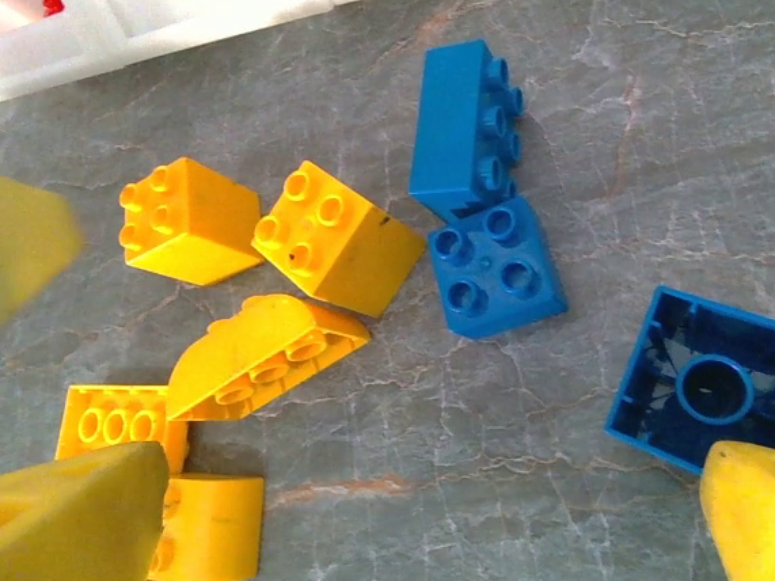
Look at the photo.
Is nudging the blue lego near (717,371) to the left in the camera frame the way to close the gap between it and the gripper?
a. yes
b. no
a

Which way, leftward or rightward in the camera's view, must the yellow brick near (337,245) be slid to knock into the blue lego near (717,371)?
a. rightward
b. leftward
a

After turning the picture upside down, would the yellow brick near (337,245) end up nearer the bottom edge than the blue lego near (717,371)?
a. yes
b. no
a

